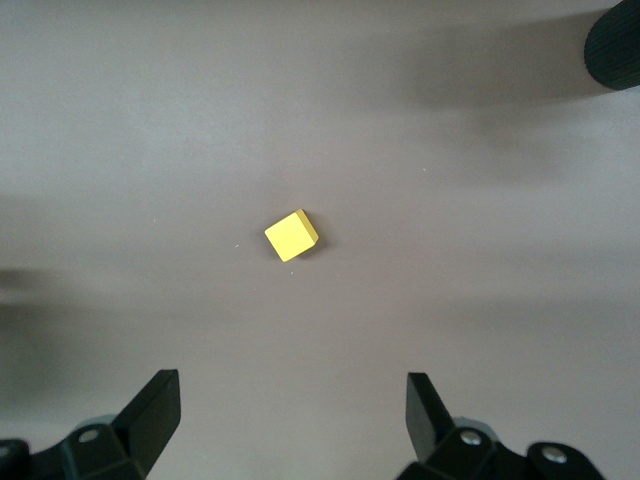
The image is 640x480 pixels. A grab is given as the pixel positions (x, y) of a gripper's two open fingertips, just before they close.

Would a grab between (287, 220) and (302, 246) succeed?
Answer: No

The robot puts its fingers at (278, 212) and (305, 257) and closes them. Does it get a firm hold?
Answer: Yes

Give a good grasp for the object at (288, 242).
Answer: [[280, 213], [309, 253]]

